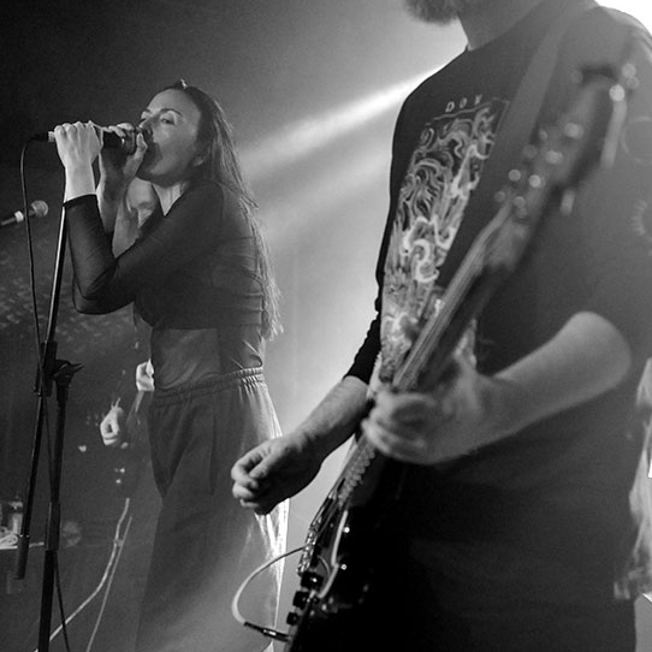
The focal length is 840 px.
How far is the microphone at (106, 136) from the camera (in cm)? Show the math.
Opposite edges: (30, 138), (136, 142)
True size across the view ~ 20.4 cm
Size in pixels = sqrt((136 - 30)**2 + (142 - 138)**2) = 106 px
Depth = focal length * true size / size in pixels = 840 * 20.4 / 106 = 161.7 cm
